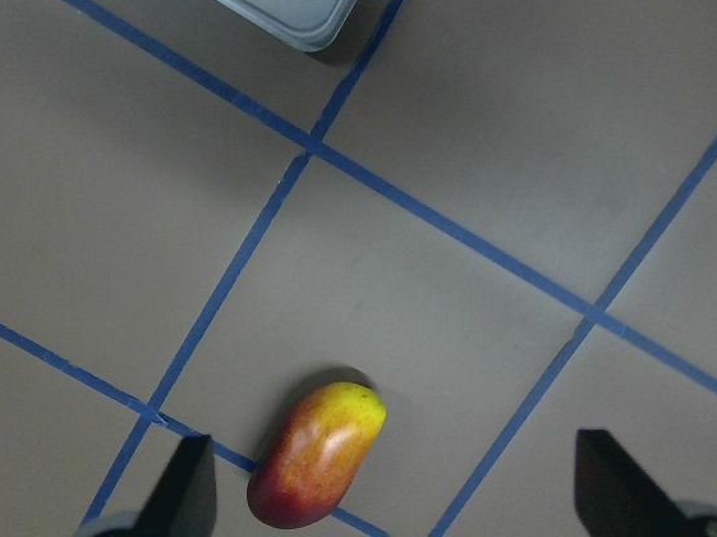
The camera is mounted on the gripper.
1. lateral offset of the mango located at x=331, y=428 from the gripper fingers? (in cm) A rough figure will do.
Roughly 2 cm left for the mango located at x=331, y=428.
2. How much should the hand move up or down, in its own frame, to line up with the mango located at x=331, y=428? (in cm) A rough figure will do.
The up/down offset of the mango located at x=331, y=428 from the tool axis, in the gripper's frame, is 10 cm down.
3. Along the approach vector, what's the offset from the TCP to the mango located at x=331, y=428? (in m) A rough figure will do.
0.23 m more.
